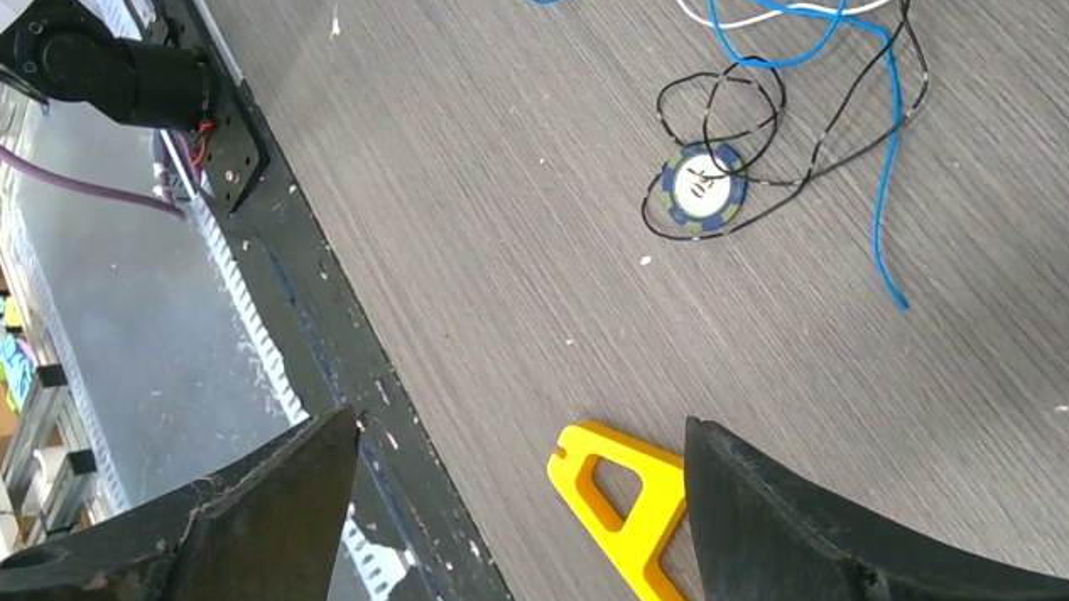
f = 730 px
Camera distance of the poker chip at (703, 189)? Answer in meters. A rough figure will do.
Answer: 0.32 meters
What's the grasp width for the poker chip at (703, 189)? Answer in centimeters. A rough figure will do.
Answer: 4 centimeters
